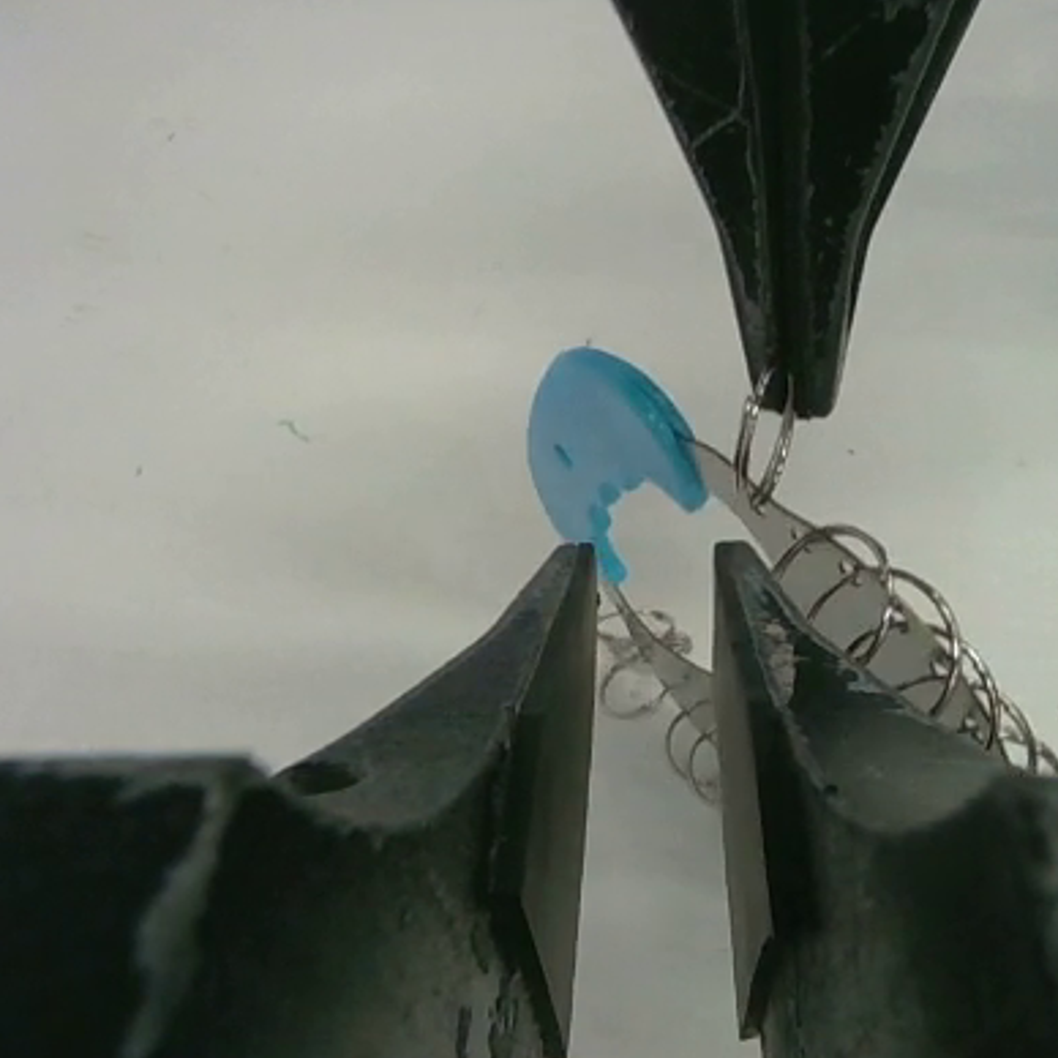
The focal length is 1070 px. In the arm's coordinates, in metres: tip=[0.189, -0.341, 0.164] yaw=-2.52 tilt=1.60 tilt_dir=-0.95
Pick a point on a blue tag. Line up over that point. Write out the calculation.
Blue tag: at (606, 429)
Going straight down, the gripper lands at: (760, 907)
Offset right in the image: about -0.009 m
Offset up in the image: about 0.034 m
Image right, in the arm's axes = (cos(yaw), sin(yaw)) = (cos(-2.52), sin(-2.52)) = (-0.813, -0.582)
Image up, in the arm's axes = (-sin(yaw), cos(yaw)) = (0.582, -0.813)
Move = offset right * image right + offset up * image up = -0.009 * (-0.813, -0.582) + 0.034 * (0.582, -0.813) = (0.027, -0.022) m
Goal = tip + move = (0.189, -0.341) + (0.027, -0.022) = (0.216, -0.363) m
Length of the move = sqrt(0.027^2 + (-0.022)^2) = 0.035 m
Lined up to begin with (within 0.02 m)? 0.035 >= 0.02, so no
